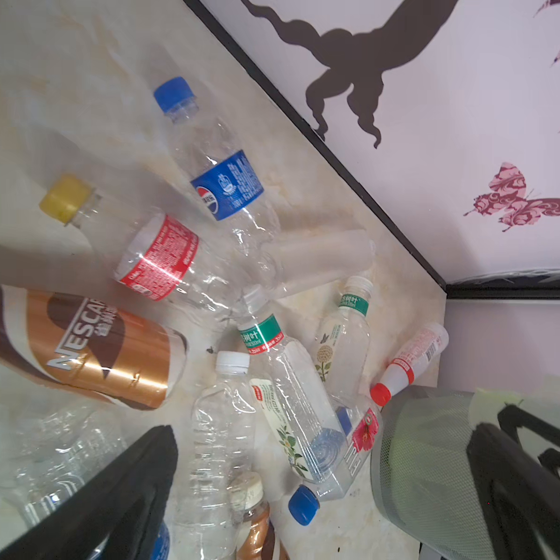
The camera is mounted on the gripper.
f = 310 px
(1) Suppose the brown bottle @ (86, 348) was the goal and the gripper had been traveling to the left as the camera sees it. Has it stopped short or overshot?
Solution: stopped short
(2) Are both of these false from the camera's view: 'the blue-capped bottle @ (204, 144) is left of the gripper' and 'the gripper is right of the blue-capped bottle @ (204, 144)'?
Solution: no
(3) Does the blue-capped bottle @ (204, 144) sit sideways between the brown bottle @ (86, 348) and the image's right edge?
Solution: yes
